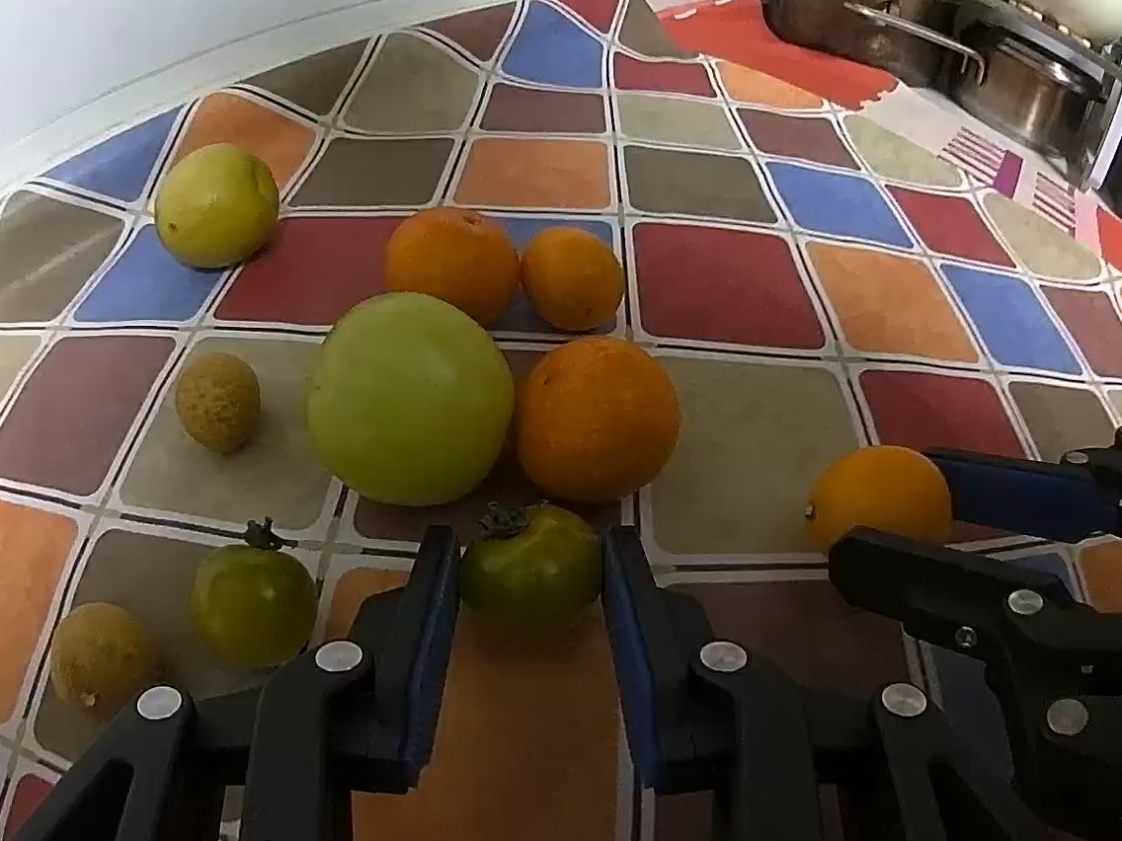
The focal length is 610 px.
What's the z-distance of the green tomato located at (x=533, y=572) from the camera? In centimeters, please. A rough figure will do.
Roughly 11 centimeters.
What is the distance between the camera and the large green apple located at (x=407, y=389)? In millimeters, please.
Its depth is about 123 millimeters.
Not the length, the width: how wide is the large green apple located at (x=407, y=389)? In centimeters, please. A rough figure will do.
Somewhere near 4 centimeters.
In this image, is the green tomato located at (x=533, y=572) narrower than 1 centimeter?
No.
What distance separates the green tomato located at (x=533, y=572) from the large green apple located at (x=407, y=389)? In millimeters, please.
I'd say 45 millimeters.
